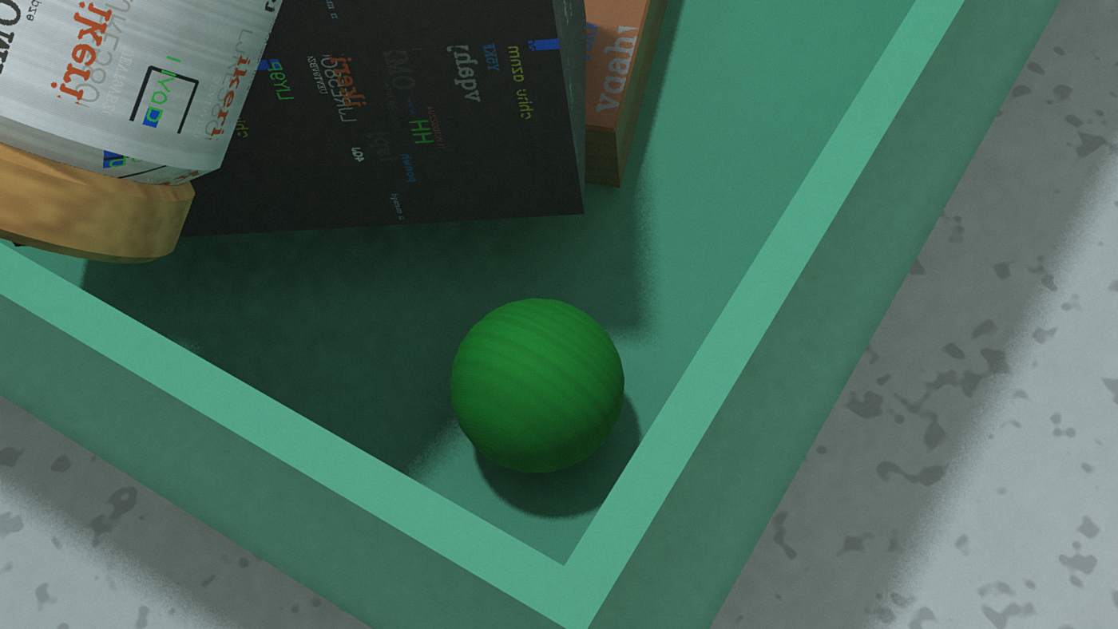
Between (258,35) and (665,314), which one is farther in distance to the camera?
(665,314)

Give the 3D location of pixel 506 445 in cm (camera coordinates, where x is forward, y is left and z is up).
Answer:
(27.8, 1.1, -2.9)

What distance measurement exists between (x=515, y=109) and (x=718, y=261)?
0.08 m

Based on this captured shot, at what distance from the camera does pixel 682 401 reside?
181 millimetres

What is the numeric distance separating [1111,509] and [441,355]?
0.530ft

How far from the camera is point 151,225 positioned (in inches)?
8.84

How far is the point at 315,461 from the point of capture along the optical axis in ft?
0.59

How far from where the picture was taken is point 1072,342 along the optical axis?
1.020 feet

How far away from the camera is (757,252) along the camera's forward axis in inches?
12.89

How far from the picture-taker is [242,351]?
1.071 ft

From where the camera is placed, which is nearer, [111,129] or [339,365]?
[111,129]

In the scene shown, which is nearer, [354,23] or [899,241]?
[354,23]

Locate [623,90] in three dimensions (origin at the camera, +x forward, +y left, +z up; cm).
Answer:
(32.4, -1.6, 5.7)

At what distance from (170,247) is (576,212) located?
98 mm

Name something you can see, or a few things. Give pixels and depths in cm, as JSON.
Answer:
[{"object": "ball", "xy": [537, 385], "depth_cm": 27.3}]

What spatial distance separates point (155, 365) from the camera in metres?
0.19

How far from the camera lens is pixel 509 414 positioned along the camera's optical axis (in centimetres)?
27.4
